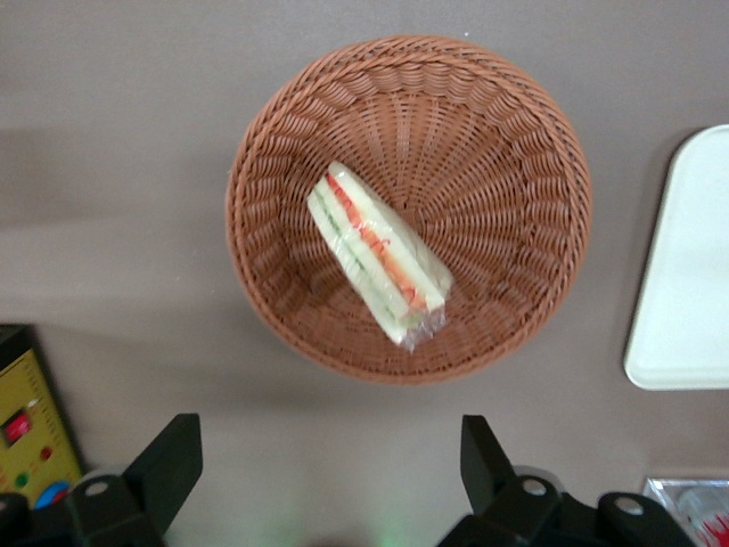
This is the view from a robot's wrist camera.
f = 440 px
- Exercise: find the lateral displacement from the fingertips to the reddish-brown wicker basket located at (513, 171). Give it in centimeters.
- 13.6 centimeters to the right
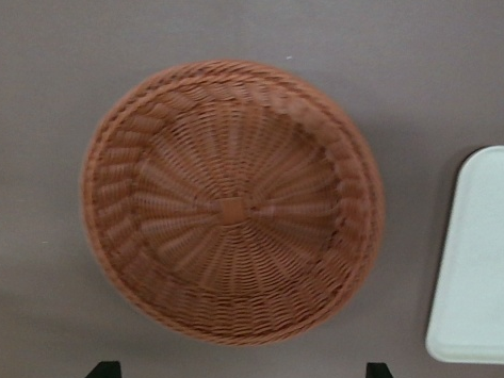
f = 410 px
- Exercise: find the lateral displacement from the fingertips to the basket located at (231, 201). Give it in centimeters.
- 3.4 centimeters to the left
